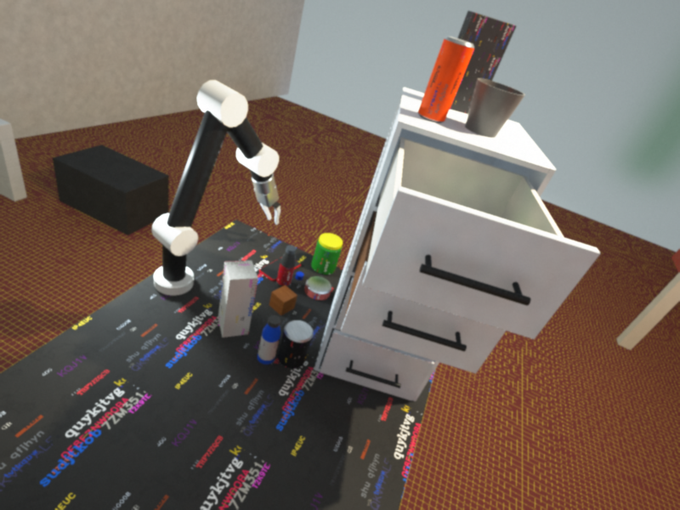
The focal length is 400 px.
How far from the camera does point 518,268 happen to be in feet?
1.63

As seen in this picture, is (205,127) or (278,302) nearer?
(205,127)

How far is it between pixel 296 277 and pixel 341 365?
0.41m

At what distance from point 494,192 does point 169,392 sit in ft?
2.67

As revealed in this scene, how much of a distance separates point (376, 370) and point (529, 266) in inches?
22.97

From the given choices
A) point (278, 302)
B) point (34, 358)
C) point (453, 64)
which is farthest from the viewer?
point (278, 302)

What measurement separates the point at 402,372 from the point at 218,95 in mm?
788

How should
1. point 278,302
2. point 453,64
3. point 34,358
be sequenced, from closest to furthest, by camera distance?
point 453,64
point 34,358
point 278,302

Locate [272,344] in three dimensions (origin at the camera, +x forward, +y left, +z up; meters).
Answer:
(0.979, 0.166, -0.221)

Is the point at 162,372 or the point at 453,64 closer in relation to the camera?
the point at 453,64

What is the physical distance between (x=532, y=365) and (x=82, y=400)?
248.2 centimetres

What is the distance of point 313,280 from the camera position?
1282 millimetres

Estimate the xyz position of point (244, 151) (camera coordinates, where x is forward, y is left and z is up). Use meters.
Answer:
(1.070, 0.257, 0.278)

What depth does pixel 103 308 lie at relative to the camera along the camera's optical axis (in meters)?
1.03

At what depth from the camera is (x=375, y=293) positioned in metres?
0.64

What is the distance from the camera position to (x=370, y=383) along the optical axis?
101.9 centimetres

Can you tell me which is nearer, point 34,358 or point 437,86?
point 437,86

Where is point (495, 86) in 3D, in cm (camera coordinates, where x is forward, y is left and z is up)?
(75.2, -29.3, 31.9)

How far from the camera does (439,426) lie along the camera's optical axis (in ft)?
6.51

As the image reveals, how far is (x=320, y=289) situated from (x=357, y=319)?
1.919ft

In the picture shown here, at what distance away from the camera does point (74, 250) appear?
232.1cm

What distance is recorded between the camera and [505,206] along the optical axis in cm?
77.4

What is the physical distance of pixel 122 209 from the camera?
2.44 metres
